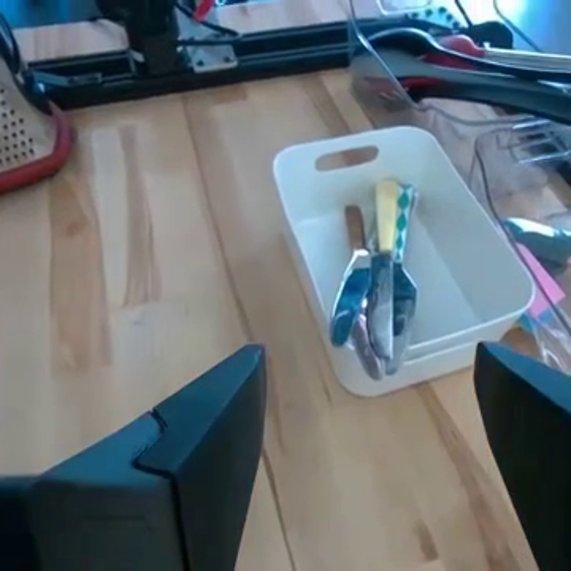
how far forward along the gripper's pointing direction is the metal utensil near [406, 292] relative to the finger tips 23.5 cm
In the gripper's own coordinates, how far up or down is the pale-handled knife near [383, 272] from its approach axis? 6.8 cm down
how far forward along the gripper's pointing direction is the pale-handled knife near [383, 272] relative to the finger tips 25.4 cm
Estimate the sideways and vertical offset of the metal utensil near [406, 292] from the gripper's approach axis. 3.9 cm to the right / 7.6 cm down
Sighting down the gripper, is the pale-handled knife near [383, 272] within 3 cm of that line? no
